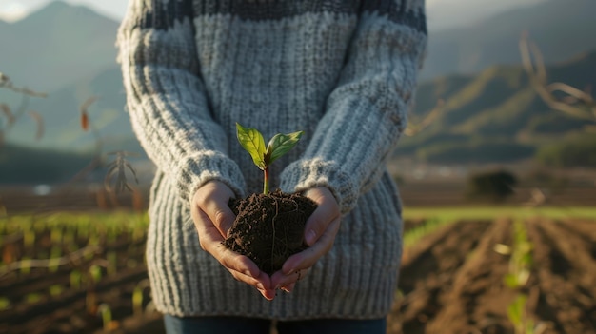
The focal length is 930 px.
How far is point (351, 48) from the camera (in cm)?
144.7
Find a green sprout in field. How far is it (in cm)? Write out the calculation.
Position in the image: (265, 152)
Edge pixels: (238, 138), (282, 155)
Apparent size = sqrt((282 - 238)**2 + (155 - 138)**2) = 47 px
Physical size ~ 5.9 cm
Depth = focal length * physical size / apparent size = 930 * 5.9 / 47 = 116.7 cm
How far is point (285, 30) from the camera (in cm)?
145.4
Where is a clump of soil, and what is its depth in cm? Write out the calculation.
Position in the image: (269, 227)
Edge pixels: (233, 250), (312, 201)
Apparent size = sqrt((312 - 233)**2 + (250 - 201)**2) = 93 px
Physical size ~ 11.2 cm
Depth = focal length * physical size / apparent size = 930 * 11.2 / 93 = 112.0 cm
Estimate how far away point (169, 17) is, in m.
1.415
